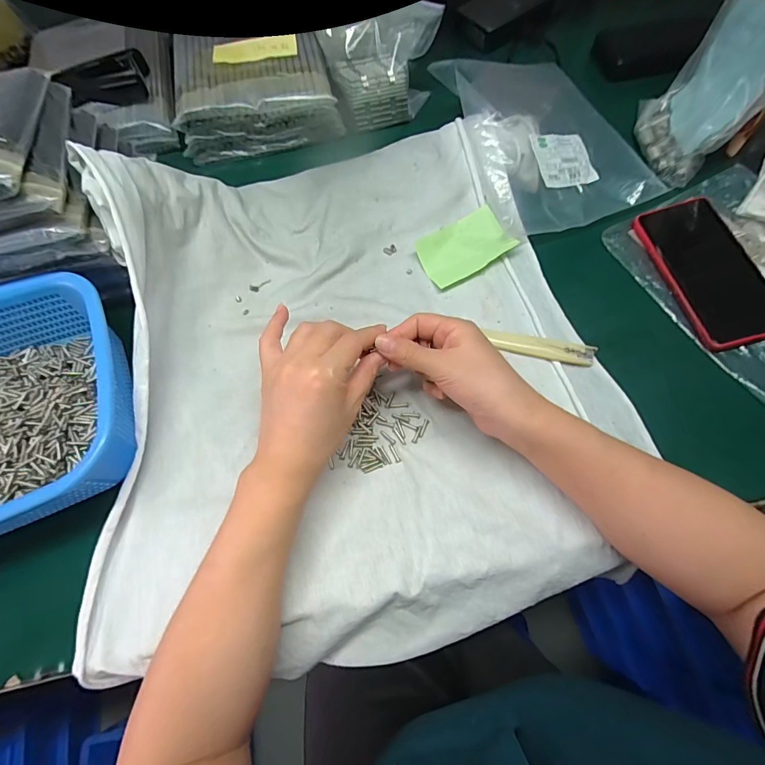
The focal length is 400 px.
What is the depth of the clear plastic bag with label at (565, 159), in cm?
44.3
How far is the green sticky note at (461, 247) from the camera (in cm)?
41.9
